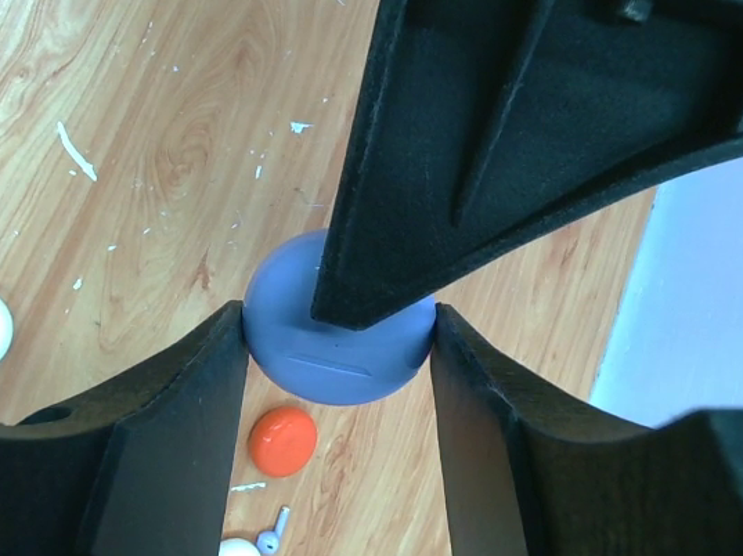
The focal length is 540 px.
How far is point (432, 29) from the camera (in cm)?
9.0
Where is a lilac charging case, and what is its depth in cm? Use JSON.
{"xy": [332, 365], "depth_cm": 13.2}
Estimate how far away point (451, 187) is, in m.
0.10
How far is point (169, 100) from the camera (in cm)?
31.1
